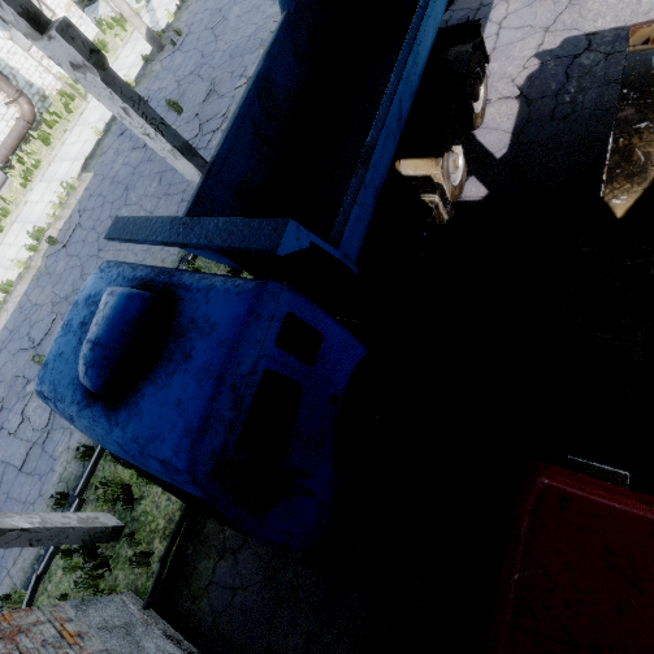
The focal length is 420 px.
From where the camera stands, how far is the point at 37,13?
5.76 m

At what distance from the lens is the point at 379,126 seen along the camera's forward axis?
460cm

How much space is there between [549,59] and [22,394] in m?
14.8

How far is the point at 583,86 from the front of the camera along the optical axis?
6.88 meters

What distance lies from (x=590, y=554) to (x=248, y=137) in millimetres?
6473

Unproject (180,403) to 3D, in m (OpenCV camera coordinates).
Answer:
(-1.18, 0.61, 3.40)

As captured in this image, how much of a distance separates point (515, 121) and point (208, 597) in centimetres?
956

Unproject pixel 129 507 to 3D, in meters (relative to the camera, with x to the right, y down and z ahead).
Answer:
(-3.76, 3.42, 8.19)

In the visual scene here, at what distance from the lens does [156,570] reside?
7306 millimetres

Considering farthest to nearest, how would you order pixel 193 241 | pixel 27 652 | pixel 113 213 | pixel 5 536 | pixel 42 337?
pixel 113 213
pixel 42 337
pixel 5 536
pixel 27 652
pixel 193 241

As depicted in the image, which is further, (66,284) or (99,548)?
(66,284)

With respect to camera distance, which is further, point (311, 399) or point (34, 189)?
point (34, 189)

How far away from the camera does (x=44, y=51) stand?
6174mm

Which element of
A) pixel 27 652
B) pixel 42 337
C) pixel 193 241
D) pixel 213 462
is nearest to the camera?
pixel 213 462

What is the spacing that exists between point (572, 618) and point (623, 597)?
8.8 inches

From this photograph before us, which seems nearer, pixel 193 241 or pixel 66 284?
pixel 193 241

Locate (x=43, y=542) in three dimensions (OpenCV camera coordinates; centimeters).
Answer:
(-458, 346, 700)

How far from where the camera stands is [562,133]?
675cm

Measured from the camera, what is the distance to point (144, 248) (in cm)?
1160

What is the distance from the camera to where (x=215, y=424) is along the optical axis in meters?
3.27

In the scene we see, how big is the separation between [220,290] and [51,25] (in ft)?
18.0

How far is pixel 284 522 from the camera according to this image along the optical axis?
4.13 m

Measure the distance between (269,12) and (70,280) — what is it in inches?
431
